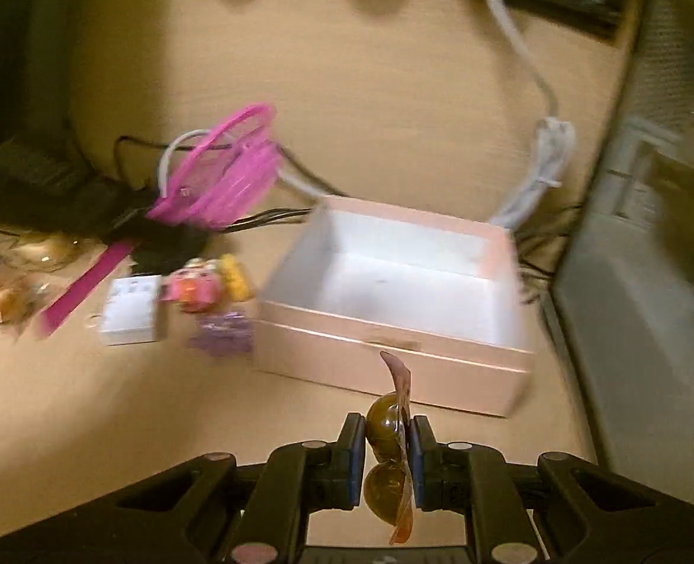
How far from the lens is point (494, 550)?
0.176ft

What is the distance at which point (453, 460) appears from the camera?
0.092 metres

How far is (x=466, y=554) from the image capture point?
2.11 inches

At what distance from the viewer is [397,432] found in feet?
0.390

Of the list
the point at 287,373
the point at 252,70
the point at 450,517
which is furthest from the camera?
the point at 252,70

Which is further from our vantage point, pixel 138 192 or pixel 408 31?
pixel 138 192

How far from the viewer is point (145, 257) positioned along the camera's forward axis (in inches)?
15.98

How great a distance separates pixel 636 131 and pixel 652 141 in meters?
0.021

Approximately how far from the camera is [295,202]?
0.537 meters

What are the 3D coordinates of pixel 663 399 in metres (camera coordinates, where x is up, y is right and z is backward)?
(-0.070, 0.198, -0.224)

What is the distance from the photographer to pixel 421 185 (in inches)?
19.63

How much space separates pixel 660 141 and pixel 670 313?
0.206 meters

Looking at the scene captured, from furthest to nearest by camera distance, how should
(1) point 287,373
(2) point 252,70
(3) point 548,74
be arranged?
(2) point 252,70 → (3) point 548,74 → (1) point 287,373

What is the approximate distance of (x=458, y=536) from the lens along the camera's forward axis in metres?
0.239

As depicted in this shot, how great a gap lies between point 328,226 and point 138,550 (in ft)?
1.419

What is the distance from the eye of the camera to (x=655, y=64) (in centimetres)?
29.6

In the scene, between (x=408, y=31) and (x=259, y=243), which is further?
(x=259, y=243)

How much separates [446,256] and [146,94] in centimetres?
41.0

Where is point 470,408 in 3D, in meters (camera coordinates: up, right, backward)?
(-0.096, 0.095, -0.327)

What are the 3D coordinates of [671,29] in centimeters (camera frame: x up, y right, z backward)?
(22.7, 26.5, -26.2)

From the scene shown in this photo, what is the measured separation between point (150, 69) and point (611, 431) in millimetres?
596

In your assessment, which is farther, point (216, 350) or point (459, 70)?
point (459, 70)

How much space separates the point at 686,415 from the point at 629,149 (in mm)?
269
